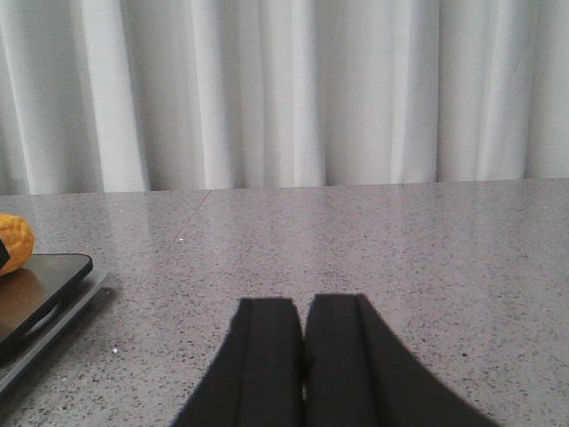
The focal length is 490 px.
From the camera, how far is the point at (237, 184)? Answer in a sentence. That's 0.726 m.
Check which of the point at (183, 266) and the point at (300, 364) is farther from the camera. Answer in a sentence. It would be the point at (183, 266).
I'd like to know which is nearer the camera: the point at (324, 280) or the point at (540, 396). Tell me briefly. Going with the point at (540, 396).
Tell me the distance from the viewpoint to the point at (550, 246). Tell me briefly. Somewhere near 0.475 m.
